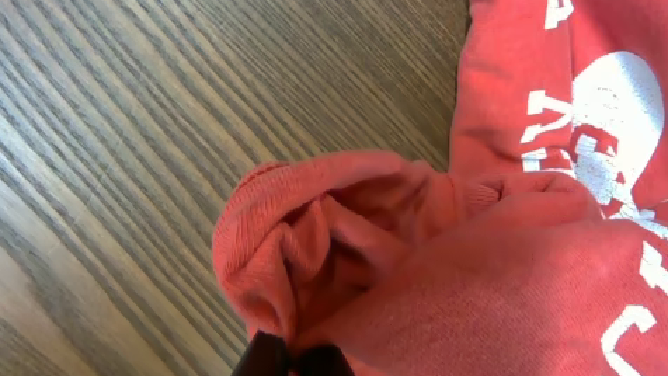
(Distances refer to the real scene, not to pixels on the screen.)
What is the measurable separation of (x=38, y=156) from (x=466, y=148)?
0.551 feet

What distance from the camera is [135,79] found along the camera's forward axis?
0.17 metres

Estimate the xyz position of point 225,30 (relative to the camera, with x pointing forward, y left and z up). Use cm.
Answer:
(17.1, 4.2, 6.1)

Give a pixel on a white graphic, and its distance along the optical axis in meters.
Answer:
[619, 112], 0.177 meters

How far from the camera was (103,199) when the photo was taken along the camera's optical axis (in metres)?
0.18

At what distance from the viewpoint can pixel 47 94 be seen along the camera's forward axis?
0.17 meters

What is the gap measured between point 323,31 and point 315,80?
0.062ft

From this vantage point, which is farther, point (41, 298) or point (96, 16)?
point (41, 298)

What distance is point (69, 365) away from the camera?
19.3 centimetres

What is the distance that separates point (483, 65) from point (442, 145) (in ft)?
0.12

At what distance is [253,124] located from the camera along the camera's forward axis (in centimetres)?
18.0

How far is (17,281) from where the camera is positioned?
182mm

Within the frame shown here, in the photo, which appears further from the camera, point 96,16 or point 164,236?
point 164,236

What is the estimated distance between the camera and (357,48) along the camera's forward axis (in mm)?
178

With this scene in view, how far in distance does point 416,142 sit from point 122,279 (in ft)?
0.45

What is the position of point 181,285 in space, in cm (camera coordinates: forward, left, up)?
(19.1, 6.5, -4.2)

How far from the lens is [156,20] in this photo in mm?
167
